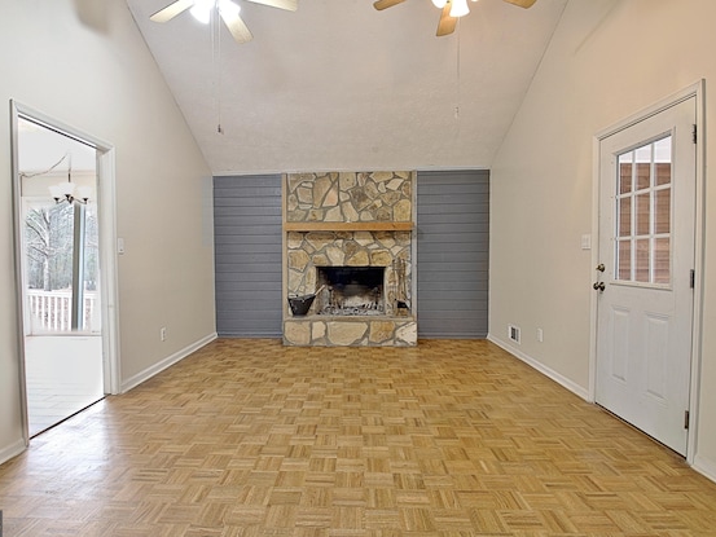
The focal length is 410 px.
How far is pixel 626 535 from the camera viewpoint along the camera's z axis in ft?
5.48

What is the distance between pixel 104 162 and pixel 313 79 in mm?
2102

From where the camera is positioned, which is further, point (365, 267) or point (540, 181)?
point (365, 267)

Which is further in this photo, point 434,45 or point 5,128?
point 434,45

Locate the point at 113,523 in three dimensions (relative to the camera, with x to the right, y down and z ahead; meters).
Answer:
(-1.00, 1.05, 1.65)

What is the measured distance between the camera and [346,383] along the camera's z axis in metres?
3.51

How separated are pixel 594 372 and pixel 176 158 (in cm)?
422

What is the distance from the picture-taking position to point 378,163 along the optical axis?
5180 mm

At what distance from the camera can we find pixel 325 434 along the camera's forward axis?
252 centimetres

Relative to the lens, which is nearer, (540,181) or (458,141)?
(540,181)

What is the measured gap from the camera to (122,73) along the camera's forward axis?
3238 mm

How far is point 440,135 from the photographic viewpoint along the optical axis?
189 inches

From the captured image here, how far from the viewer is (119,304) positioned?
10.4 ft

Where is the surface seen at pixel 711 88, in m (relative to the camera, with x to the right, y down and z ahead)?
(1.75, -0.89, 2.15)

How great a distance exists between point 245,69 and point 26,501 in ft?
12.2

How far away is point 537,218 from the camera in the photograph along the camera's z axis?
3.97 meters

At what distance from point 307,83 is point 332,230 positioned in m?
1.80

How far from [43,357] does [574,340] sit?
17.0 ft

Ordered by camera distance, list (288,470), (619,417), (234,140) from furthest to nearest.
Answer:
(234,140) > (619,417) > (288,470)

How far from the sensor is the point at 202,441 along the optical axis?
2.39 meters

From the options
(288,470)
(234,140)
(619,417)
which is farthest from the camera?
(234,140)

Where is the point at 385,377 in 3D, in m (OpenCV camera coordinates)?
(0.24, 0.97, 3.70)

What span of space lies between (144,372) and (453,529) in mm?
2919
